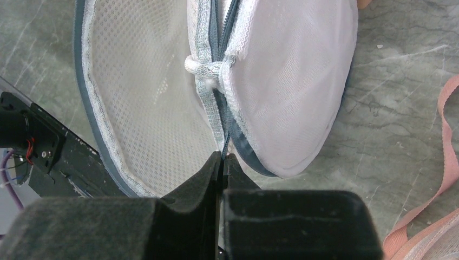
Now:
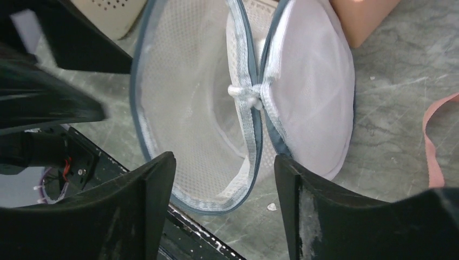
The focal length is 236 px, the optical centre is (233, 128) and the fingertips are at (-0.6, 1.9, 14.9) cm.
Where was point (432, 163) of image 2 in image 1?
[448, 150]
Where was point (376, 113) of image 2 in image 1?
[381, 89]
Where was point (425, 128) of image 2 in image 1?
[443, 107]
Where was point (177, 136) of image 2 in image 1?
[144, 117]
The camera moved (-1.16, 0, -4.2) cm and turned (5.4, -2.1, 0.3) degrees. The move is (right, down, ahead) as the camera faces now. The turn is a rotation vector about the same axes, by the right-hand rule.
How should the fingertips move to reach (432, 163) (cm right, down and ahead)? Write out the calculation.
Match in image 1: (448, 150)
Lens distortion: small
With the camera's turn undone = (448, 150) rotated by (-5.4, 2.1, -0.3) degrees = (468, 173)
Shift in x = 468 - 432 = 36 px
Pixels from centre = 468 - 233 = 235 px
Depth = (focal length * move right - pixels from centre * move ahead) / shift = (236 * (-1.16) - 235 * (-4.2)) / 36 = (-273.76 - (-987)) / 36 = 713.24 / 36 = 19.8 cm
Right of the camera ≈ 17.0 cm
Down from the camera ≈ 3.0 cm
Offset = (right, down, depth) - fingertips = (17.0, 3.0, 19.8) - (-0.6, 1.9, 14.9) = (17.6, 1.1, 4.9) cm
If I closed now, would that point be between the fingertips? no
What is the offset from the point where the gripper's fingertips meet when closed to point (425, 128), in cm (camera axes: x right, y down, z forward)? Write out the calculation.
Match in image 1: (443, 107)
Lens distortion: small
With the camera's turn undone = (443, 107) rotated by (-5.4, 2.1, -0.3) degrees = (458, 128)
Shift in x = 458 - 425 = 33 px
Pixels from centre = 458 - 233 = 225 px
Depth = (focal length * move right - pixels from centre * move ahead) / shift = (236 * (-1.16) - 225 * (-4.2)) / 33 = (-273.76 - (-945)) / 33 = 671.24 / 33 = 20.3 cm
Right of the camera ≈ 16.7 cm
Down from the camera ≈ -0.1 cm
Offset = (right, down, depth) - fingertips = (16.7, -0.1, 20.3) - (-0.6, 1.9, 14.9) = (17.3, -2.0, 5.4) cm
If I closed now, would that point be between the fingertips? no
